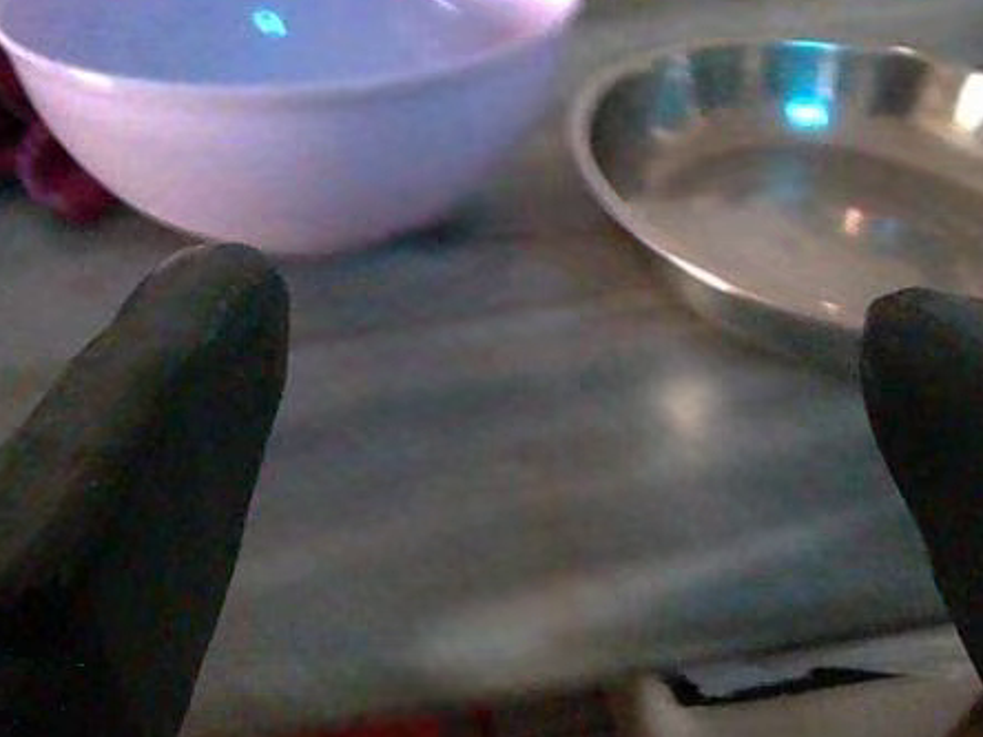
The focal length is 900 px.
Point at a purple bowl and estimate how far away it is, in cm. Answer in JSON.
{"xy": [286, 63], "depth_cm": 27.2}
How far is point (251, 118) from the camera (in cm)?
18.9
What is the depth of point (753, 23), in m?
0.418
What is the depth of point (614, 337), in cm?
21.6
